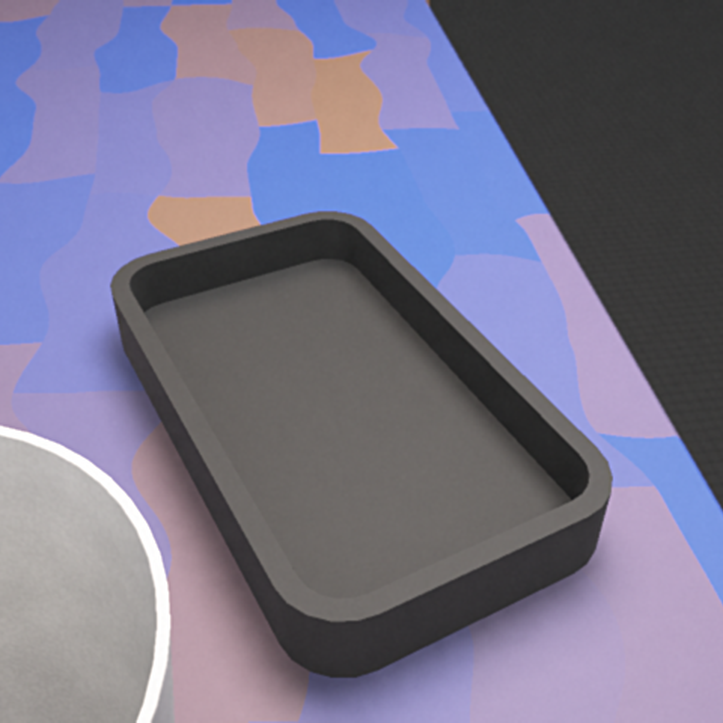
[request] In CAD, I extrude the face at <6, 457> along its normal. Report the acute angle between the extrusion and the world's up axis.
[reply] 85°.
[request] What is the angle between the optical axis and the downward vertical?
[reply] 50°.
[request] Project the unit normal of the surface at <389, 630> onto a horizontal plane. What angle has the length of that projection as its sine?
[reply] 90°.
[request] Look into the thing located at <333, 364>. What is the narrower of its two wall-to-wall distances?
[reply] 77 mm.
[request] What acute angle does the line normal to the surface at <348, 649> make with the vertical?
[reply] 90°.
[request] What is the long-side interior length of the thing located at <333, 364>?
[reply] 140 mm.
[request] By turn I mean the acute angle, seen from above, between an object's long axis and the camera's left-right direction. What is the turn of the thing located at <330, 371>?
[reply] 62°.
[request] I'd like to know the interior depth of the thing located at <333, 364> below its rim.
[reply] 16 mm.
